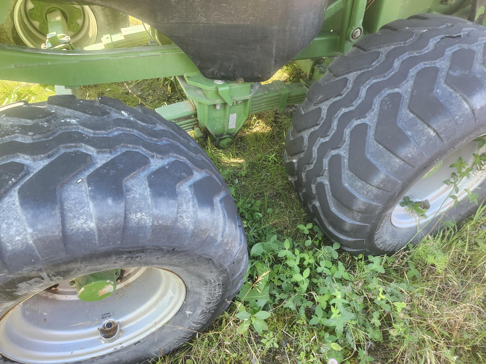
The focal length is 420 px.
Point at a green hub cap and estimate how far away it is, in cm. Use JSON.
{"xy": [95, 285], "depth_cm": 112.7}
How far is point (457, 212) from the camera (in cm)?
165.6
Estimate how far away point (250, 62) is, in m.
1.314
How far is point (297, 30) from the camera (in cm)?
124.0
